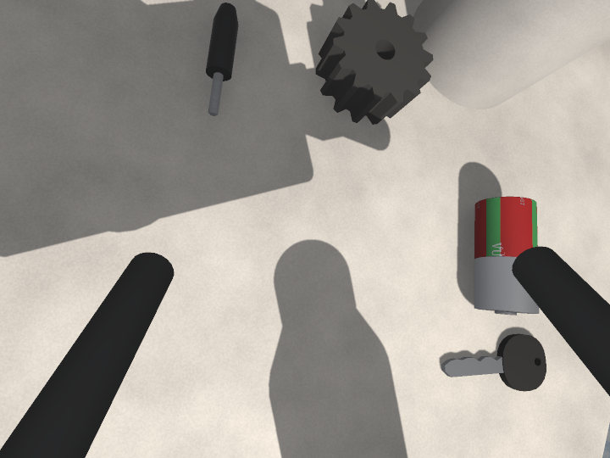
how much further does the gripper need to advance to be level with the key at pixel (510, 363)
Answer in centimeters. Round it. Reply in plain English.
The key at pixel (510, 363) lies ahead of the gripper tips, along the gripper axis, by 3 centimeters.
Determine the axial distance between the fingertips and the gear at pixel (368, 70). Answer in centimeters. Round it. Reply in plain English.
The remaining forward travel before the fingers are even with the gear at pixel (368, 70) is 8 centimeters.
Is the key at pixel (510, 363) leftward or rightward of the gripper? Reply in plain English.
Relative to the gripper, the key at pixel (510, 363) is on the right.
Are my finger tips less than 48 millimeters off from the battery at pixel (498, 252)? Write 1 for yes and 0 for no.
0
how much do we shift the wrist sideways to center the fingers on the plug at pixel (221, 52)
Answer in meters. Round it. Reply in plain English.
The lateral shift required before the jaws line up with the plug at pixel (221, 52) is 0.04 meters left.
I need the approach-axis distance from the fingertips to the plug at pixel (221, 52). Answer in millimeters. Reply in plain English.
The remaining forward travel before the fingers are even with the plug at pixel (221, 52) is 77 millimeters.
